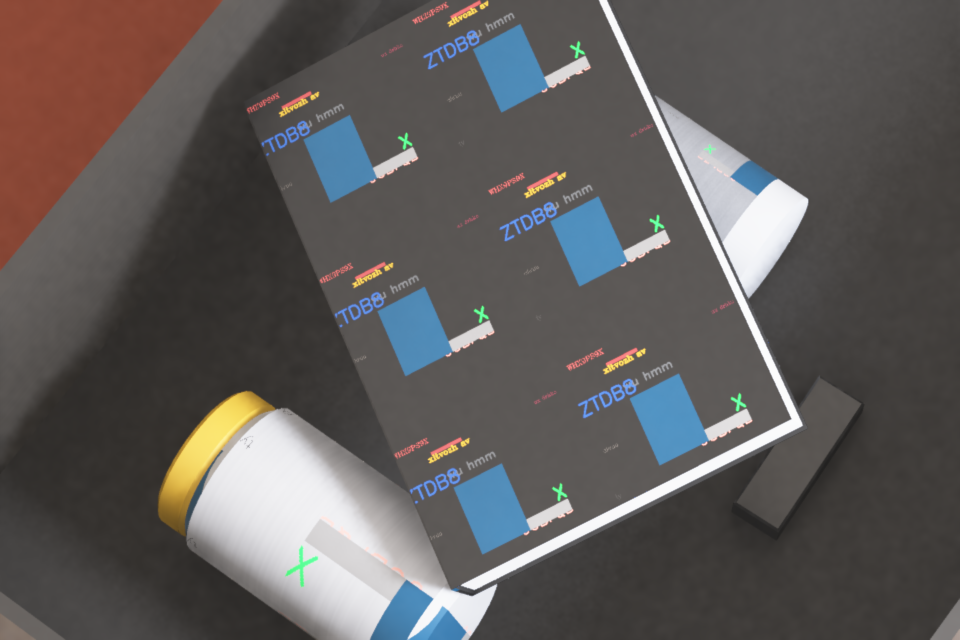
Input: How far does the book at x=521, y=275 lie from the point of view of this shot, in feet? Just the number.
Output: 5.4
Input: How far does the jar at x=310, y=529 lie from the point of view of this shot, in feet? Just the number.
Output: 5.5
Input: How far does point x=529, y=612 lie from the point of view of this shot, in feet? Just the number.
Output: 5.7
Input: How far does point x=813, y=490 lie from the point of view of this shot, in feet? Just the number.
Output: 5.8
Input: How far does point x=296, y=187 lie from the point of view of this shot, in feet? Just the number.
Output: 5.5
